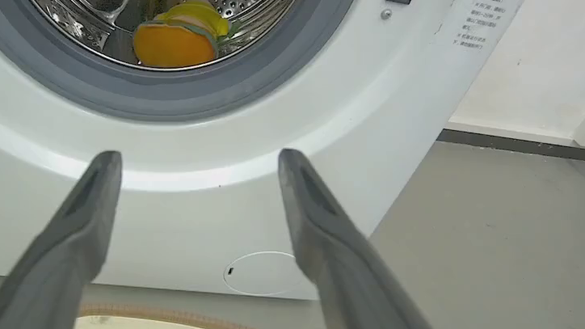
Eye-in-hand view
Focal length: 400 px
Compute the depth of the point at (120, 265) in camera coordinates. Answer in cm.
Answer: ~50.5 cm.
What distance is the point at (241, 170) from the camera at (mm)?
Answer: ~437 mm.
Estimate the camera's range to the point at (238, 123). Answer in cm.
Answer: ~40.8 cm.
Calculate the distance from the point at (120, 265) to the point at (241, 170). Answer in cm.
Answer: ~22.4 cm.
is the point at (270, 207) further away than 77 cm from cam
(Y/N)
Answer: N.
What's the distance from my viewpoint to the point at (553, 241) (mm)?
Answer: ~996 mm.
